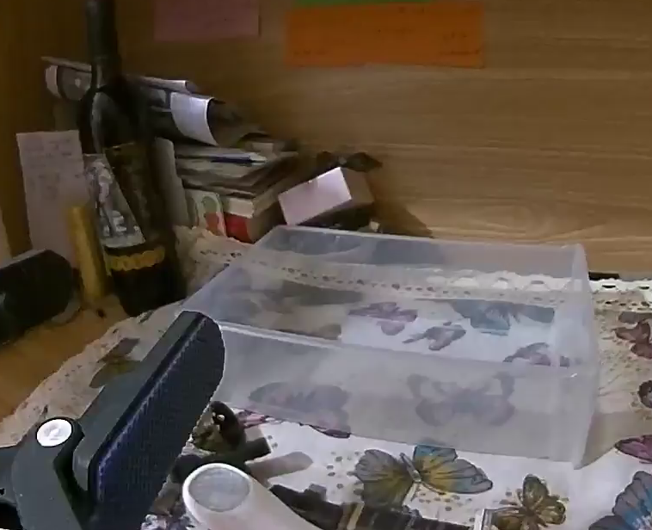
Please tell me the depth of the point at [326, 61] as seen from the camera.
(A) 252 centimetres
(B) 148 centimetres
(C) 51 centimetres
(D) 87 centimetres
C
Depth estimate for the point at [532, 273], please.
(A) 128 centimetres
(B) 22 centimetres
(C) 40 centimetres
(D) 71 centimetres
C
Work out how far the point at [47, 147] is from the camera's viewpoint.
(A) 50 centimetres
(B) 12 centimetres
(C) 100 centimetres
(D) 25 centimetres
A
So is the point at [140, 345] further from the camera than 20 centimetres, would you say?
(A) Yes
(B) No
A
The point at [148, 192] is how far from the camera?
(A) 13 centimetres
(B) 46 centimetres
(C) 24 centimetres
B
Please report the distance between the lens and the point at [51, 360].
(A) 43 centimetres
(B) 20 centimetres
A
